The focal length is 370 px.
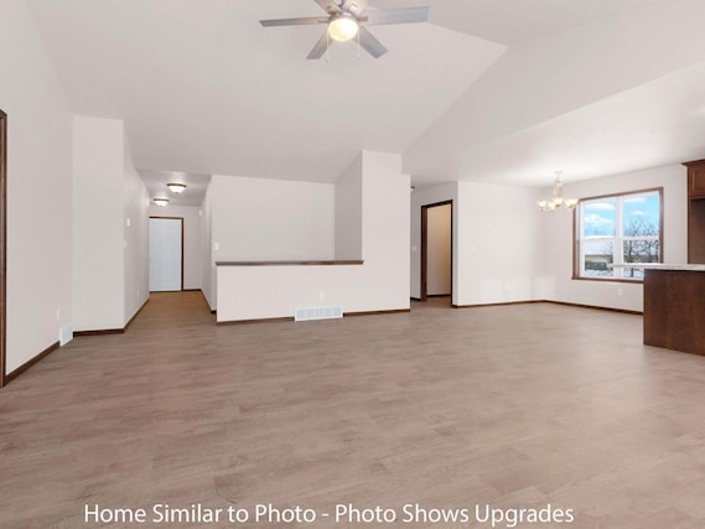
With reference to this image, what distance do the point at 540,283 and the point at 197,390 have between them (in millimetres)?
7613

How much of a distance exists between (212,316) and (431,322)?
3651 millimetres

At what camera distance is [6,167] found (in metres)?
2.94

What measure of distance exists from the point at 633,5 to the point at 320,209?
215 inches

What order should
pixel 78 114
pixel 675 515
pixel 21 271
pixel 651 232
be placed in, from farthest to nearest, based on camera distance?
pixel 651 232 → pixel 78 114 → pixel 21 271 → pixel 675 515

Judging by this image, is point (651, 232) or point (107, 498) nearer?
point (107, 498)

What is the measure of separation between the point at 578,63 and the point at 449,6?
1.43 meters

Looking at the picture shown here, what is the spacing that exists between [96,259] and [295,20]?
12.7 ft

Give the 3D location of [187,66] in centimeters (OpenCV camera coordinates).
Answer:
(-188, -225, 419)

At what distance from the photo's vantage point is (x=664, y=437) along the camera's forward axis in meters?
2.09

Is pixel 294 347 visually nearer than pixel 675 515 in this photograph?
No

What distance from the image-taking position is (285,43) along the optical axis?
4.05m

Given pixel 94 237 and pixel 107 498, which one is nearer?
pixel 107 498

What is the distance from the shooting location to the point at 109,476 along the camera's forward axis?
5.52 ft

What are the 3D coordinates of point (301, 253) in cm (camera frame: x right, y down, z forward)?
(-103, -22, 745)

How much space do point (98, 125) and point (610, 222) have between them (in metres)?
8.59

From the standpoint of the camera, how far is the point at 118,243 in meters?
4.85

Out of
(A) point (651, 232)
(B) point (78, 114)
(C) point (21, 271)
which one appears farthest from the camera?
(A) point (651, 232)

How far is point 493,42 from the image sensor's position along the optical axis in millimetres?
4345

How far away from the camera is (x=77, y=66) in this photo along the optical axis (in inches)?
156

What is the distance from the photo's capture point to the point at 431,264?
368 inches

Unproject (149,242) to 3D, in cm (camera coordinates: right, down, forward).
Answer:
(-532, -58, 962)

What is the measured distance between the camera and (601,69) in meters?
3.61
